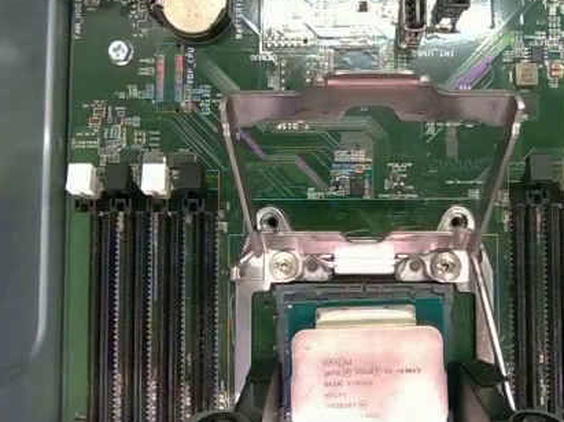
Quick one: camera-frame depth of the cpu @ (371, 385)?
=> Somewhere near 15.7 centimeters.
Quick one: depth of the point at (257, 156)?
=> Somewhere near 16.5 centimeters.
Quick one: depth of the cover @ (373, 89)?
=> Somewhere near 16.1 centimeters.
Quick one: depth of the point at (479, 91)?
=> Somewhere near 15.7 centimeters.
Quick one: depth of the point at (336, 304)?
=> Somewhere near 15.9 centimeters.
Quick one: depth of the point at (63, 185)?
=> Somewhere near 17.1 centimeters.
